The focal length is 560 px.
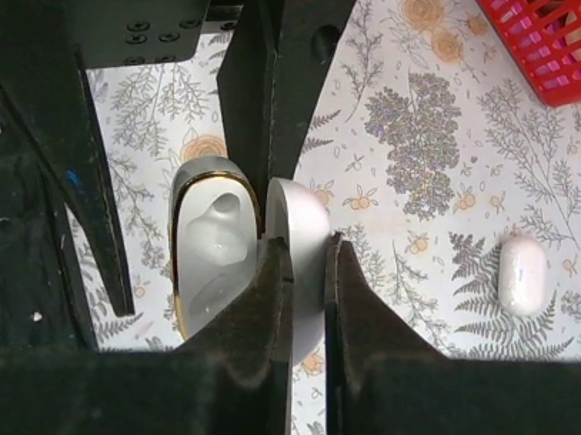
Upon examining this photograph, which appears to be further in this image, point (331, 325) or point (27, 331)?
point (27, 331)

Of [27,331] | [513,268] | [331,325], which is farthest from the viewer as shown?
[513,268]

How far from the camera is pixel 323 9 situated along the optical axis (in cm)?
12.6

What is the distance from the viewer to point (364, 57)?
48.5cm

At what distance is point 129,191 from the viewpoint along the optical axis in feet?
1.472

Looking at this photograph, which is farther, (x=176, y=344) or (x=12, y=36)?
(x=176, y=344)

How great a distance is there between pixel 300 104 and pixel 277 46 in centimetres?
1.8

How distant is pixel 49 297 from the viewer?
43.7cm

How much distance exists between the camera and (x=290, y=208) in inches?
5.49

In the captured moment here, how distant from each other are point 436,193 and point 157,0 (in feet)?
1.231

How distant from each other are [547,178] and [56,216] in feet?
1.380

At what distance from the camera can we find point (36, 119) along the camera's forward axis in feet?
0.399

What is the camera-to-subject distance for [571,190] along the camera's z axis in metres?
0.501

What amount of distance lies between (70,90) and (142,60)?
0.207 ft

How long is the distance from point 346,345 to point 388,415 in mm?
47

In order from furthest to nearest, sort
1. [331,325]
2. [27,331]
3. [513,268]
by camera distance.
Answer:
[513,268] → [27,331] → [331,325]

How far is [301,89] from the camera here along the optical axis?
0.457 ft

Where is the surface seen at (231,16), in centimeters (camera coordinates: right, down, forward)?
(-1.7, -5.9, 16.3)

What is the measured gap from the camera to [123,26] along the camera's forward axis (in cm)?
15.7

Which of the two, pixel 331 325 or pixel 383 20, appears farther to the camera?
pixel 383 20

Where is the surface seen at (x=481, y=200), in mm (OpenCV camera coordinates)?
(169, -15, 488)

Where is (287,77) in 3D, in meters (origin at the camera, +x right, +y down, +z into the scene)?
(-0.001, -0.034, 0.136)

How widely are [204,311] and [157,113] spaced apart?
33.3 cm
